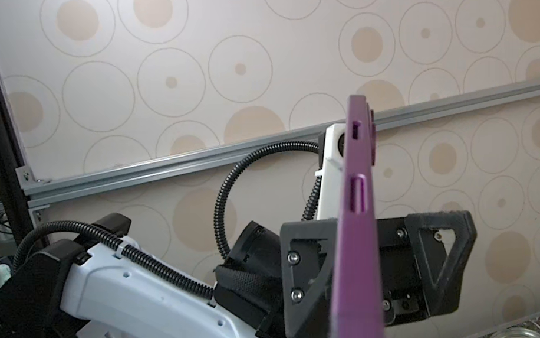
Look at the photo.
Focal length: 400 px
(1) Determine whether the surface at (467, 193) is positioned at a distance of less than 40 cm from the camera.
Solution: No.
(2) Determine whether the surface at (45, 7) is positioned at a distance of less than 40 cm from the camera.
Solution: No.
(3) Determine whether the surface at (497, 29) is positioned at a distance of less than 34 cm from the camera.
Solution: No.
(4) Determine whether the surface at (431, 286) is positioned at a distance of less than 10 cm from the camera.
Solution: No.
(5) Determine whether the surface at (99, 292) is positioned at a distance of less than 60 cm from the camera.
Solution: Yes.
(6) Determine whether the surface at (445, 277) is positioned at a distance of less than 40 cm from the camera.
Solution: Yes.
